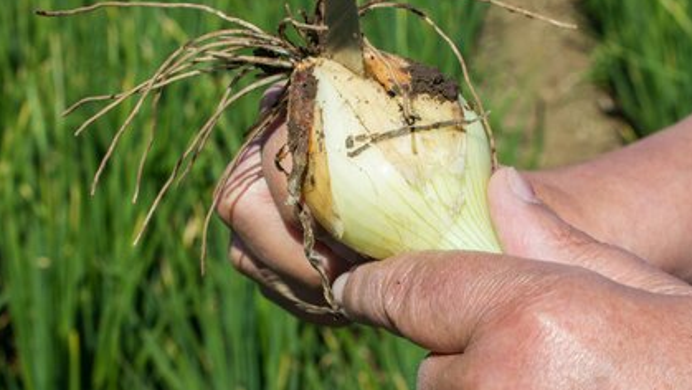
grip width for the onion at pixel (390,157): 3.1 in
